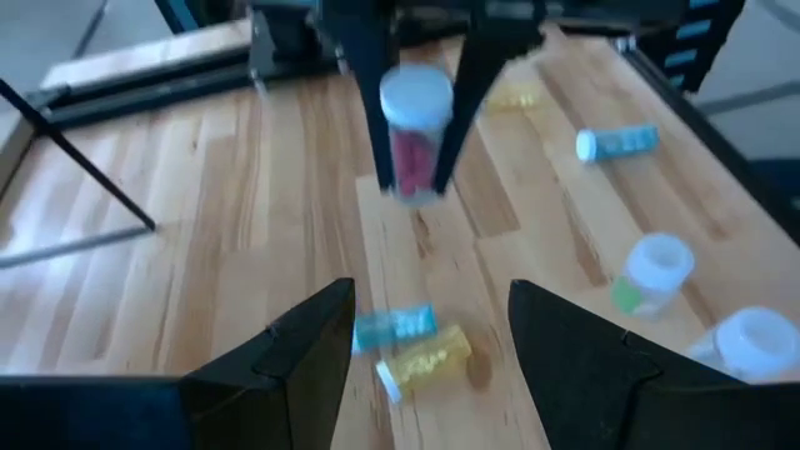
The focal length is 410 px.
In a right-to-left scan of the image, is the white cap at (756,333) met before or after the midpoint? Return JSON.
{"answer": "before"}
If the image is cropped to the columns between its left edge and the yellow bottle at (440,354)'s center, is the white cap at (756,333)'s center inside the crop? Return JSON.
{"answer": "no"}
